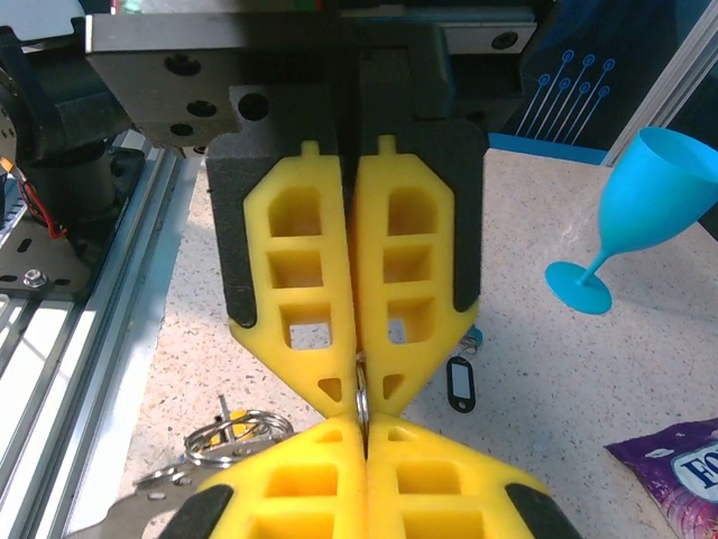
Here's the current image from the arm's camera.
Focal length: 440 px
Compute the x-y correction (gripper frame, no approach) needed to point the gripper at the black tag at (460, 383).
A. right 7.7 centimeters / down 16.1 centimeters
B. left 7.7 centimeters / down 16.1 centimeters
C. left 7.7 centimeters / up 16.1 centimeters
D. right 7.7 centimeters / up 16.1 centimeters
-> A.
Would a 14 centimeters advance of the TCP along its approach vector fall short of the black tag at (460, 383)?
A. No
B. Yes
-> B.
